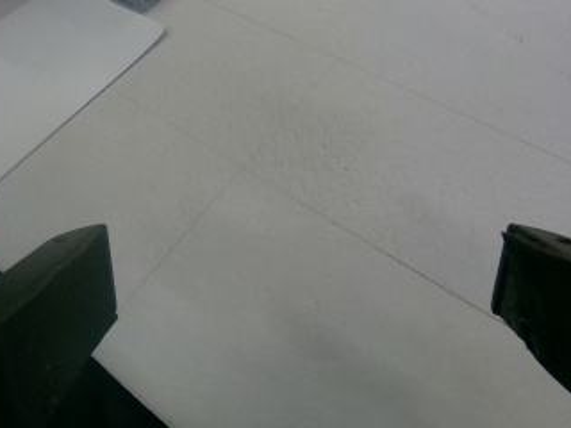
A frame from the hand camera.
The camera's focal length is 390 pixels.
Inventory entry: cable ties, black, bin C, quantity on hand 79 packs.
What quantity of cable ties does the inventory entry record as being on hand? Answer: 79 packs
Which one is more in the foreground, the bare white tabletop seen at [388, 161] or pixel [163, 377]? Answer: Pixel [163, 377].
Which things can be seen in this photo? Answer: The photo shows a pale flat surface, part of a white sheet at the upper left, and two dark gripper fingers at the sides.
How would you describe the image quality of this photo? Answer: Slightly soft and grainy, with muted lighting.
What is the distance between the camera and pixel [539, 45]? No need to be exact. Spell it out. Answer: Twenty-three centimetres.
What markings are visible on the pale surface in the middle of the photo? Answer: Thin, faint straight lines cross one another on the surface.
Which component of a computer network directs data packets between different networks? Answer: A router
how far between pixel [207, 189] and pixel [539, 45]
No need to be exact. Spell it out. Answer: Twenty-one centimetres.
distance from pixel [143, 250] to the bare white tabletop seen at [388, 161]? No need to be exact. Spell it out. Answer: Thirteen centimetres.
